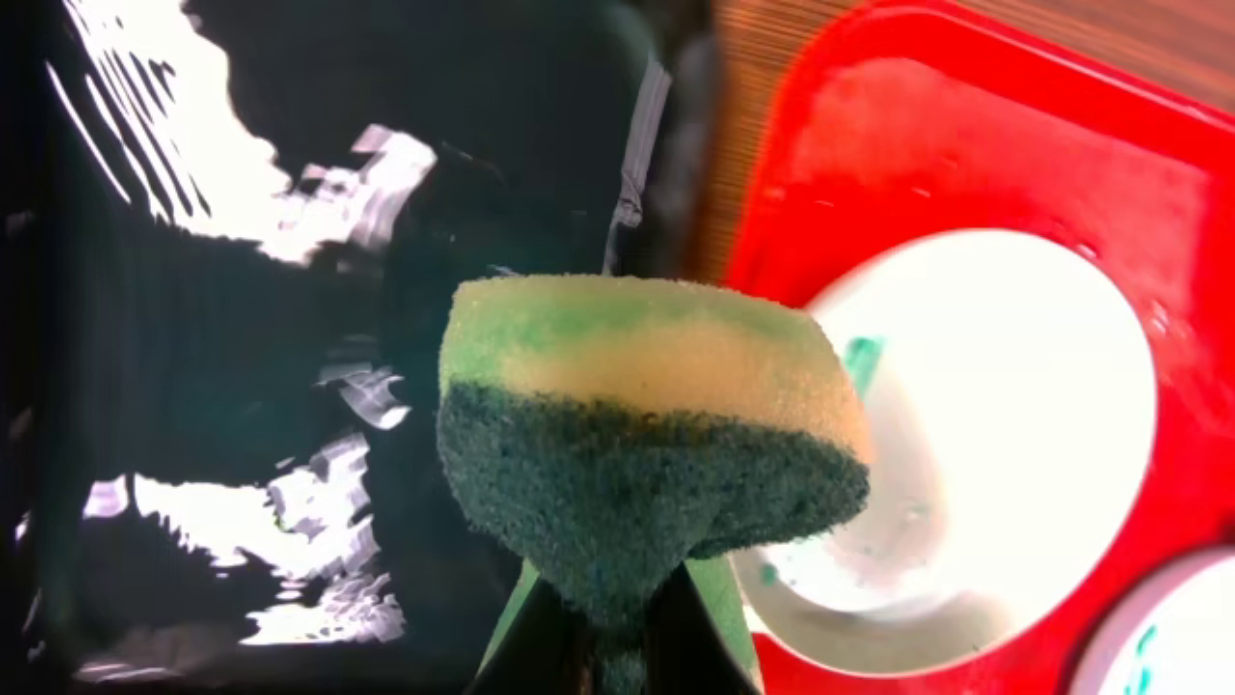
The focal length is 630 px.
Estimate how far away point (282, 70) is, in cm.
18.1
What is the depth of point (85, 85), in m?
0.173
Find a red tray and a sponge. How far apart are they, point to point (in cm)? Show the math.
Red tray: pixel (954, 126), depth ≈ 22.5 cm
Sponge: pixel (653, 441), depth ≈ 7.0 cm
Difference in the image plane ≈ 14.8 cm
Depth difference = 22.5 - 7.0 = 15.5 cm
Total distance = √(difference in the image plane² + depth difference²) = √(14.8² + 15.5²) = 21.4 cm
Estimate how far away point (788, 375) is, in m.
0.079
